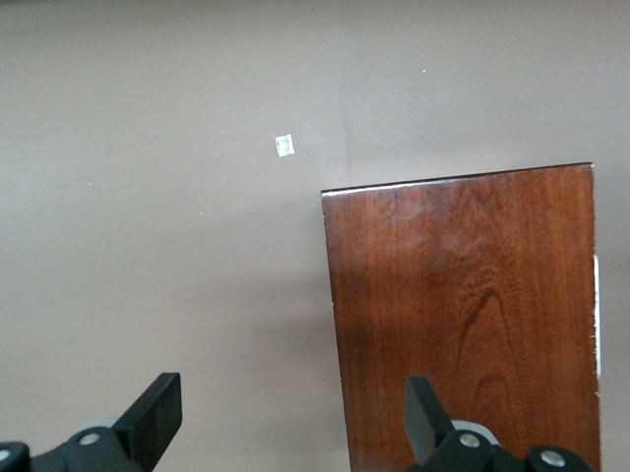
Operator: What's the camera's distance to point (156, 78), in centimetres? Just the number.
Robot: 57
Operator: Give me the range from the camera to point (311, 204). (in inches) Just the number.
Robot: 23
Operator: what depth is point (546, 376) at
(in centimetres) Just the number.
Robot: 38
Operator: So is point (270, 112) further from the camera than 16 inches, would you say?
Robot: yep
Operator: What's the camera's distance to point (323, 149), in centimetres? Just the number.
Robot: 57
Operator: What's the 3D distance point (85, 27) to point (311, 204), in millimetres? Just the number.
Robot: 426
